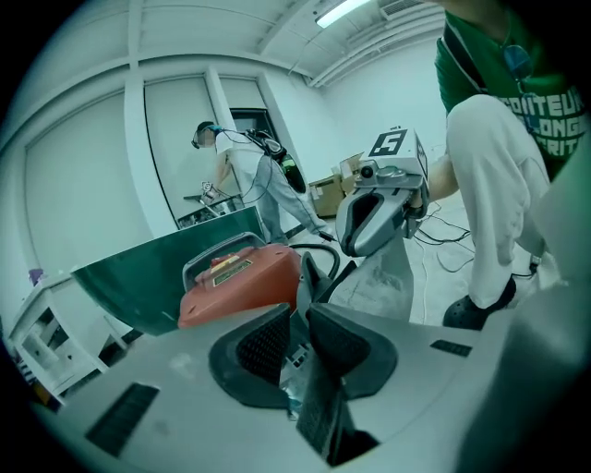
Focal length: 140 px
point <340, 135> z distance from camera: 228 centimeters
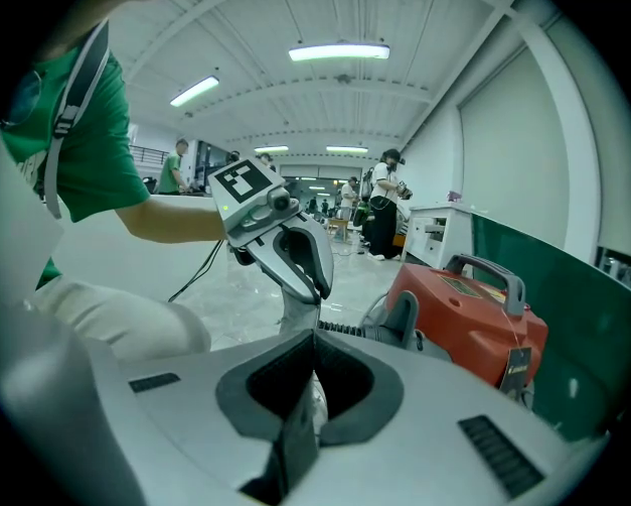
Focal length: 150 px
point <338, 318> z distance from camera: 73 centimeters
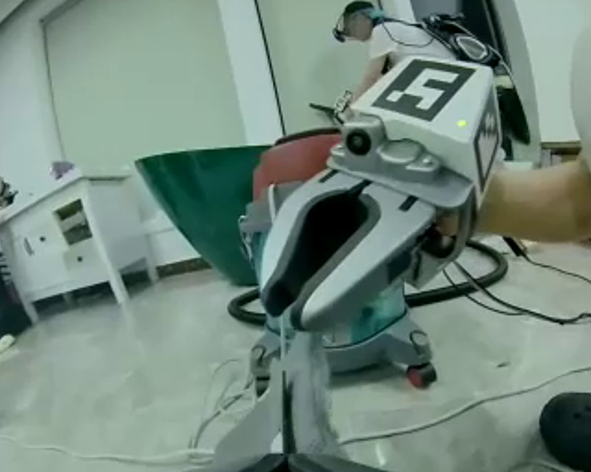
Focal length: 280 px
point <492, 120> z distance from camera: 16 centimeters
